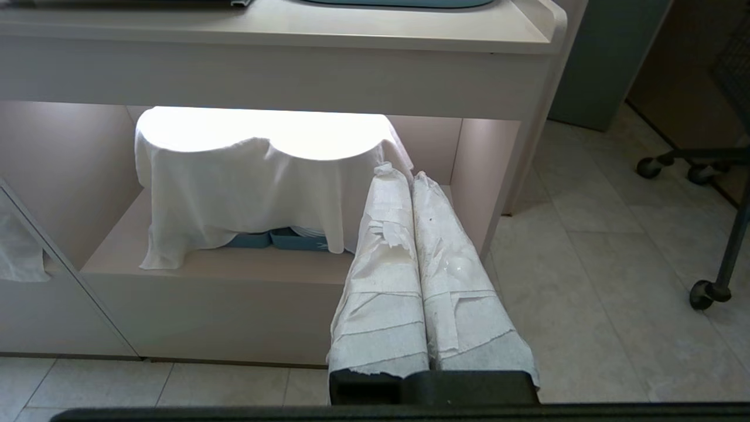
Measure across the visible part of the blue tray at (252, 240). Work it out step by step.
Real size ≈ 9.5 cm
Edge pixels: (229, 242), (271, 239)
Apparent size = √((271 - 229)² + (242 - 239)²) = 42 px
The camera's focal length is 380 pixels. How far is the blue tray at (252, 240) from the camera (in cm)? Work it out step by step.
Depth = focal length · real size / apparent size = 380 · 9.5 / 42 = 86.0 cm
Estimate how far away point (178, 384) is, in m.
1.05
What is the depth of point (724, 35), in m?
1.67
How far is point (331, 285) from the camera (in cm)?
82.2
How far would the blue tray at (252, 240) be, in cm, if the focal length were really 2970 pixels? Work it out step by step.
Depth = focal length · real size / apparent size = 2970 · 9.5 / 42 = 671.8 cm
